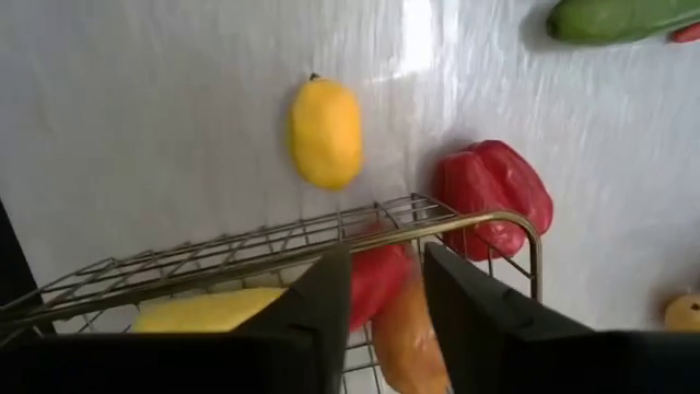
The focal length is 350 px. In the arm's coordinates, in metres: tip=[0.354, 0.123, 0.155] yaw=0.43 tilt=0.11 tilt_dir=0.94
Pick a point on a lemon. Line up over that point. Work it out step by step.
Lemon: pixel (326, 132)
Spot straight below the gripper: (350, 169)
Offset right in the picture ≈ -0.014 m
Offset up in the picture ≈ 0.024 m
Picture right, in the arm's axes = (cos(yaw), sin(yaw)) = (cos(0.43), sin(0.43)) = (0.909, 0.417)
Picture up, in the arm's axes = (-sin(yaw), cos(yaw)) = (-0.417, 0.909)
Move = offset right × picture right + offset up × picture up = -0.014 × (0.909, 0.417) + 0.024 × (-0.417, 0.909) = (-0.023, 0.016) m
New position = tip + move = (0.354, 0.123) + (-0.023, 0.016) = (0.331, 0.139) m
Length of the move = √((-0.023)² + 0.016²) = 0.028 m
Lined up to begin with (within 0.02 m)? 0.028 ≥ 0.02, so no
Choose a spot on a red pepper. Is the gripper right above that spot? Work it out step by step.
Red pepper: pixel (376, 287)
Spot straight below the gripper: (350, 169)
Offset right in the picture ≈ 0.016 m
Offset up in the picture ≈ -0.075 m
Picture right, in the arm's axes = (cos(yaw), sin(yaw)) = (cos(0.43), sin(0.43)) = (0.909, 0.417)
Picture up, in the arm's axes = (-sin(yaw), cos(yaw)) = (-0.417, 0.909)
Move = offset right × picture right + offset up × picture up = 0.016 × (0.909, 0.417) + (-0.075) × (-0.417, 0.909) = (0.046, -0.062) m
New position = tip + move = (0.354, 0.123) + (0.046, -0.062) = (0.400, 0.061) m
Length of the move = √(0.046² + (-0.062)²) = 0.077 m
Lined up (within 0.02 m)? 0.077 ≥ 0.02, so no
